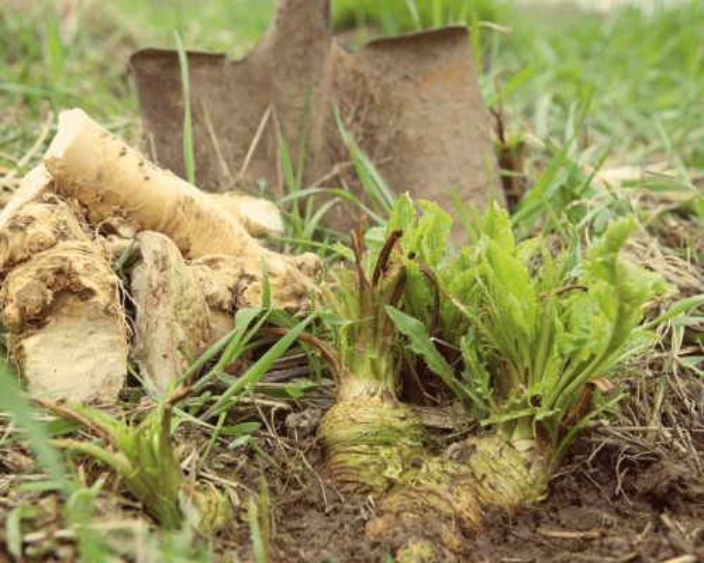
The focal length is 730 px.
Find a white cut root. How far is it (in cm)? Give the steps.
Pixel: (166, 314)
Edges: (159, 234), (168, 390)
Span in pixels = sqrt((168 - 159)^2 + (390 - 234)^2) = 156 px
Physical span: about 7.9 cm
Distance from the camera = focal length * physical span / span in pixels = 730 * 7.9 / 156 = 37.0 cm
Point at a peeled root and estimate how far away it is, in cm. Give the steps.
Pixel: (168, 211)
Edges: (52, 141), (323, 301)
Span in pixels = sqrt((323 - 52)^2 + (301 - 141)^2) = 315 px
Physical span: about 17.2 cm
Distance from the camera = focal length * physical span / span in pixels = 730 * 17.2 / 315 = 39.9 cm
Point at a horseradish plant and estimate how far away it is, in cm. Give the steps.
Pixel: (499, 351)
Edges: (327, 460), (634, 230)
Span in pixels = sqrt((634 - 327)^2 + (460 - 230)^2) = 384 px
Physical span: about 17.8 cm
Distance from the camera = focal length * physical span / span in pixels = 730 * 17.8 / 384 = 33.8 cm
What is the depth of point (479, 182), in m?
0.58
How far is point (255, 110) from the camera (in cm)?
60.5
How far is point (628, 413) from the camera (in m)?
0.39
